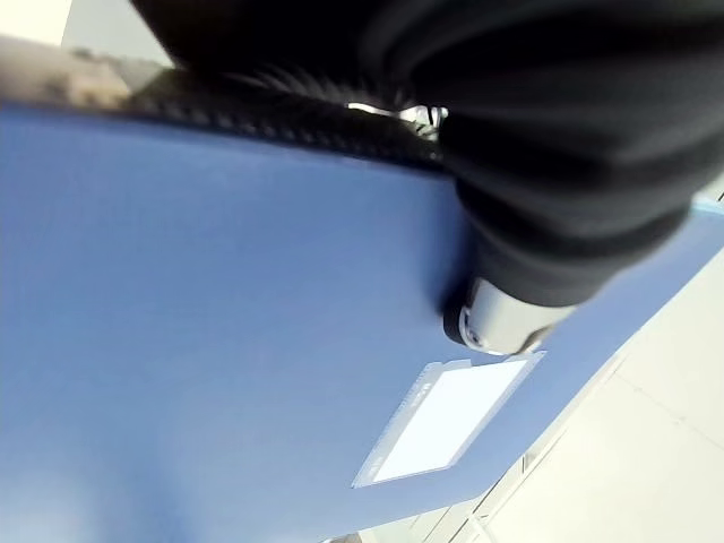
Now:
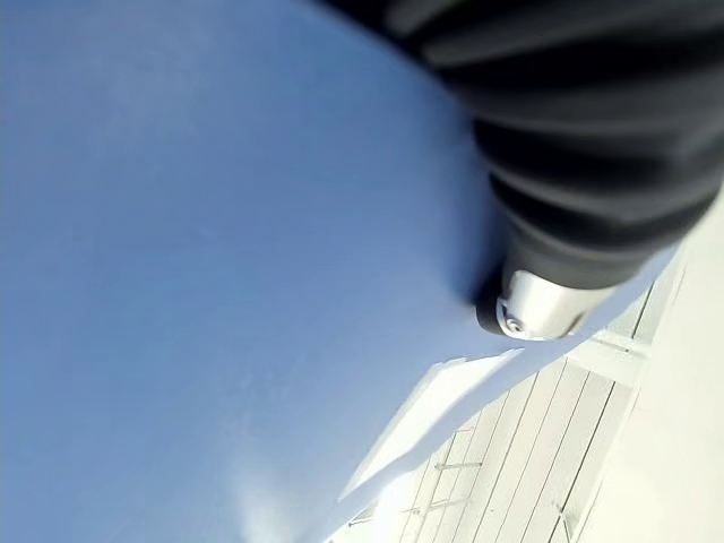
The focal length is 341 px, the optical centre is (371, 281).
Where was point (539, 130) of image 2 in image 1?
moved
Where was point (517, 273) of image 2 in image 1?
moved
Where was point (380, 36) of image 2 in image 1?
moved
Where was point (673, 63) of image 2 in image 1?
on the gripper
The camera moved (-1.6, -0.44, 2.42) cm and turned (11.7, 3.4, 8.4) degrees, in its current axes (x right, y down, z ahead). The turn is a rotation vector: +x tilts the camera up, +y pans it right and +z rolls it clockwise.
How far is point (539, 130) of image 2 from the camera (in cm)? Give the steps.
In image 1: it moved, so can't triangulate
Depth by eye ≈ 5.7 cm
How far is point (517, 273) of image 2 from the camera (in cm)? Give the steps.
In image 1: it moved, so can't triangulate
Depth by eye ≈ 8.1 cm
